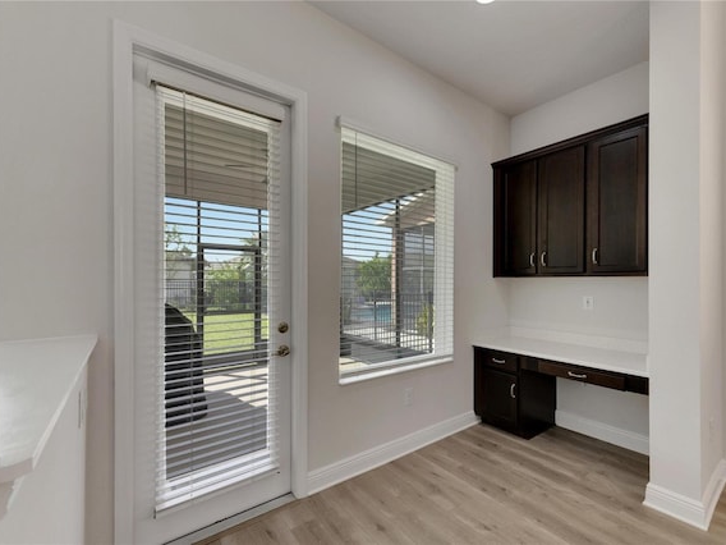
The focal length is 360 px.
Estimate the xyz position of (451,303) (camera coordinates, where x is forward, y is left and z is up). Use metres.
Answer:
(3.08, -0.77, -0.27)

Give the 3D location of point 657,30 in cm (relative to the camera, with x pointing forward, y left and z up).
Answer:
(205, -173, 142)

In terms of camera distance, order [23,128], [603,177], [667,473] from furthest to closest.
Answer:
[603,177]
[667,473]
[23,128]

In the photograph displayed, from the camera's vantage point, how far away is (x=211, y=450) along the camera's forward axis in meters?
1.94

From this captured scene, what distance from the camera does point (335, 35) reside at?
7.69 ft

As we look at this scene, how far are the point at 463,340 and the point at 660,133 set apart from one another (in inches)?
78.4

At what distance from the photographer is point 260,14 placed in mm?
2035

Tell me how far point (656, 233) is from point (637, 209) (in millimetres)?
499

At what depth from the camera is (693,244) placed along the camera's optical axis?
192 centimetres

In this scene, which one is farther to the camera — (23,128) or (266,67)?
(266,67)

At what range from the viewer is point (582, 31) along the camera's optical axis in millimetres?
2396

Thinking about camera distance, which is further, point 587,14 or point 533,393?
point 533,393

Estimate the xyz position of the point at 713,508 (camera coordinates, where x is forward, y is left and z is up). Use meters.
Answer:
(2.04, -2.05, -1.38)

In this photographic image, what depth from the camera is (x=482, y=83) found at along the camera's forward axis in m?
3.06

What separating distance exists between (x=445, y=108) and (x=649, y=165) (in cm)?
159

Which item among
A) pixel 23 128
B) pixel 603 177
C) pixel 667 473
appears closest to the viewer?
pixel 23 128

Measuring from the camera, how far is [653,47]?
2.08 metres

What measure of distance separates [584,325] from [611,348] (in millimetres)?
271

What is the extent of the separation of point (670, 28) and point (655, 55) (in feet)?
0.45

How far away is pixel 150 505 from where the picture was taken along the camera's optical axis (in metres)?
1.76

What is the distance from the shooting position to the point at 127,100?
1652mm

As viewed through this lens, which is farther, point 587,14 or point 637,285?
point 637,285

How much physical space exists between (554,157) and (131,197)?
3.05 m
